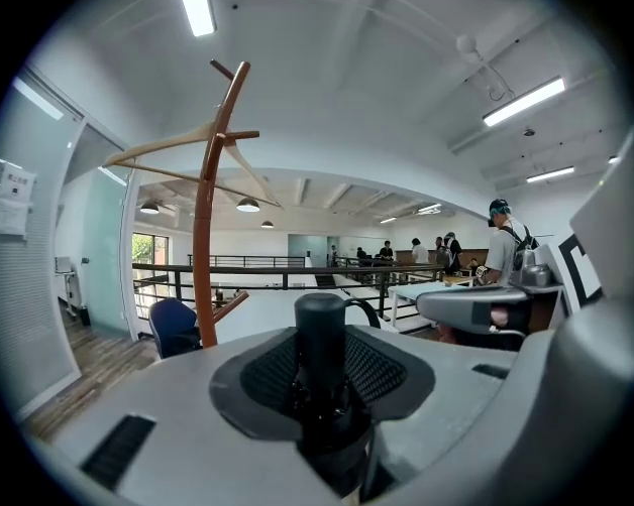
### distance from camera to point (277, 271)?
1695 millimetres.

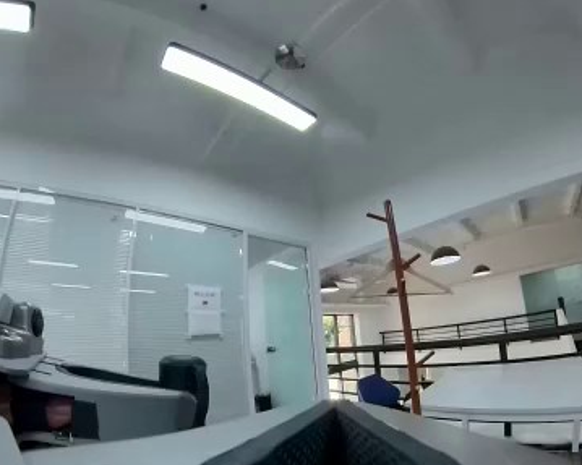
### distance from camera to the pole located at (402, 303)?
851 millimetres.

